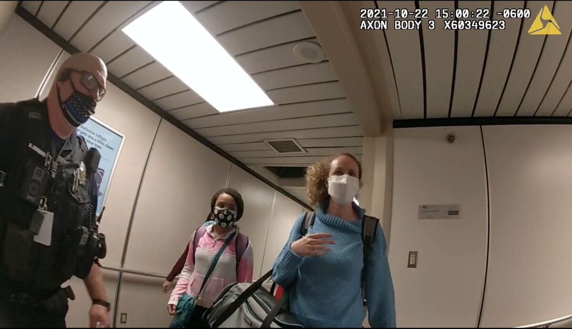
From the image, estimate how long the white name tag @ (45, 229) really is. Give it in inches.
Approximately 3.5 inches.

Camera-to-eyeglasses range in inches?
Approximately 35.9 inches.

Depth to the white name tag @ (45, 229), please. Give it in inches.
Approximately 33.4 inches.

